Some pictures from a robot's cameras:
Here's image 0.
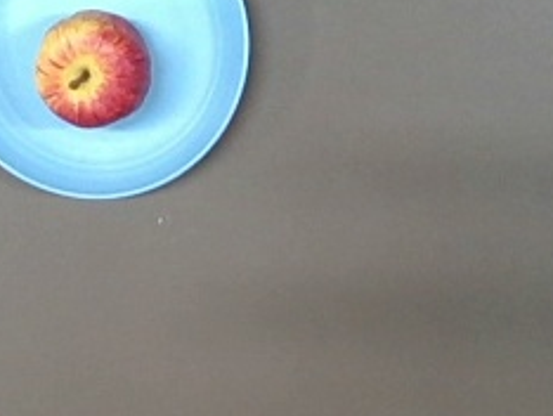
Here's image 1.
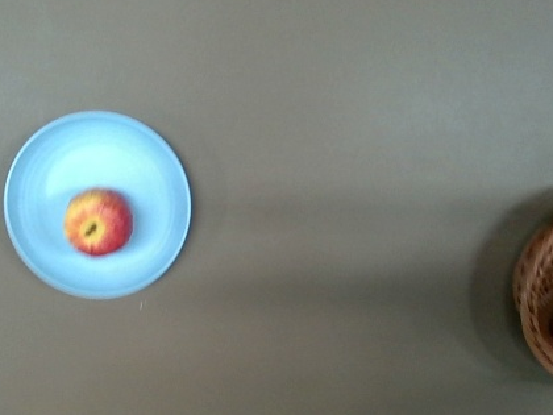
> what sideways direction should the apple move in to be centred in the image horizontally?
right
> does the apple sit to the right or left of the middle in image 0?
left
